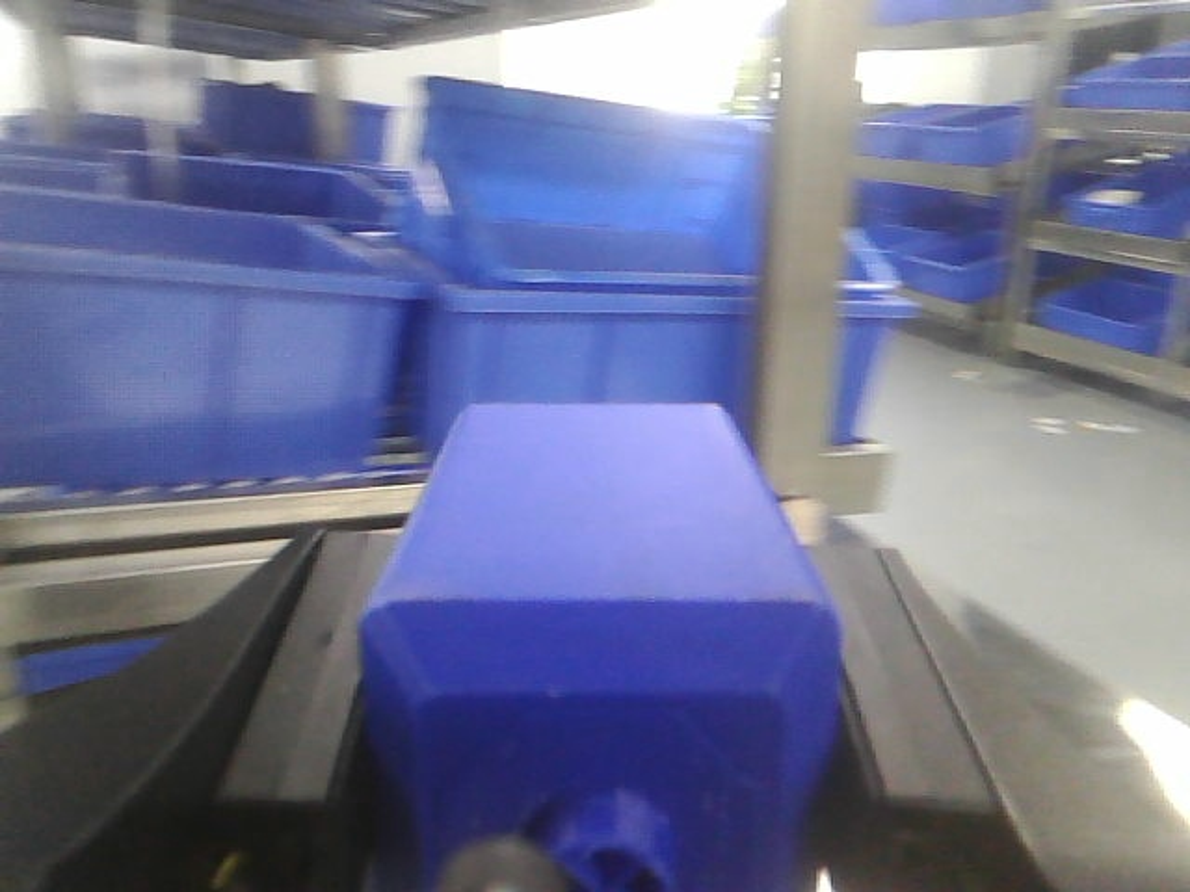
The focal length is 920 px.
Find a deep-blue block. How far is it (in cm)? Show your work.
Position in the image: (595, 690)
Endpoints: (363, 647), (839, 647)
Size in pixels = 839 − 363 = 476 px
True size ≈ 4.1 cm
Depth = focal length × true size ÷ size in pixels = 920 × 4.1 ÷ 476 = 7.9 cm
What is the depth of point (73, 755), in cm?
7.0
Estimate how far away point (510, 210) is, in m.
1.01
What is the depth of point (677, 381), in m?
0.83
